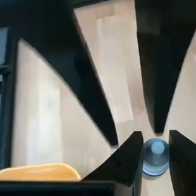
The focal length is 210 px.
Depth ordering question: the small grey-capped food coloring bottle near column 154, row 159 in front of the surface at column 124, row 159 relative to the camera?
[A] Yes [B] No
B
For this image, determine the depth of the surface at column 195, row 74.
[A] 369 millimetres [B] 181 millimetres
A
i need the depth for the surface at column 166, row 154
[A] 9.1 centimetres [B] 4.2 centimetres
A
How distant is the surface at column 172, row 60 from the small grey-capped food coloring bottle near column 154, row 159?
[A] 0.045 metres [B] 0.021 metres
A
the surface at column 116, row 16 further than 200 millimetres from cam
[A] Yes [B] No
A
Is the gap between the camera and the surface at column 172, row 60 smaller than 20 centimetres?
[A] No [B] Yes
B
